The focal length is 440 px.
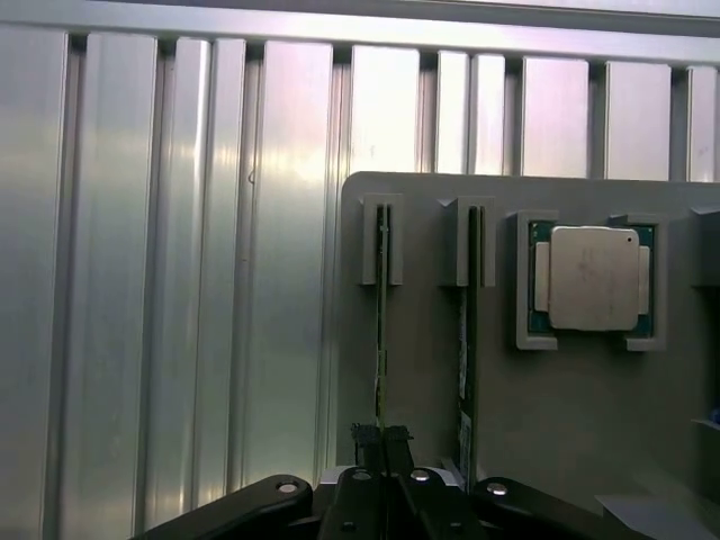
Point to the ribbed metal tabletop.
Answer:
[170, 291]

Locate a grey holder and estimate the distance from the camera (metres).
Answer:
[428, 371], 0.192 metres

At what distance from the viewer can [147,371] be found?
0.196m

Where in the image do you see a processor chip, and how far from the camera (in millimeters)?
(592, 279), 182 millimeters

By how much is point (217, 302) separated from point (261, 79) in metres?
0.104

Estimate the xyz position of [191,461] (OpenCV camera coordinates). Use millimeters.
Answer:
(-74, 83, 195)

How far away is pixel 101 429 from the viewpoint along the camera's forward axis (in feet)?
0.637

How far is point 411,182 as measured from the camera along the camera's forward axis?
0.196 metres

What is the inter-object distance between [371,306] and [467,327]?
0.042 metres

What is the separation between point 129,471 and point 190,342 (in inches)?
2.48

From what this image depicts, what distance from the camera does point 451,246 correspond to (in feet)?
0.594

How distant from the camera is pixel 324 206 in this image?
0.656ft

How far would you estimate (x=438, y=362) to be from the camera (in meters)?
0.192

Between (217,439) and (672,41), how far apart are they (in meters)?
0.281

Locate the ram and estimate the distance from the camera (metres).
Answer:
(383, 294), 0.168 metres

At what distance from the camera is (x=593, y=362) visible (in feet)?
0.637

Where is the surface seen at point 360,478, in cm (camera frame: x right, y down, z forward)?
(0.0, 5.0, 10.8)

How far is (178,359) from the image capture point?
0.196 m
